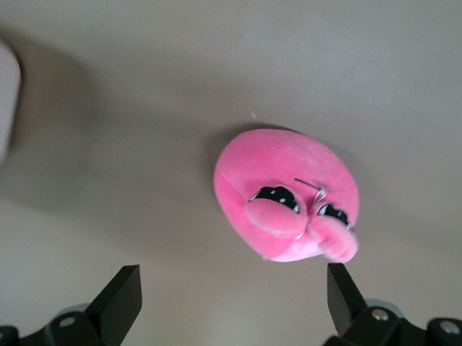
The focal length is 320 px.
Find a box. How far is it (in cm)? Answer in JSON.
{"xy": [1, 100], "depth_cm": 41.0}
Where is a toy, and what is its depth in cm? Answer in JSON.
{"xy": [282, 194], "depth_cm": 30.8}
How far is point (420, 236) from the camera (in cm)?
48.6
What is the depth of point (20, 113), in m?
0.464
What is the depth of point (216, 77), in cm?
43.7
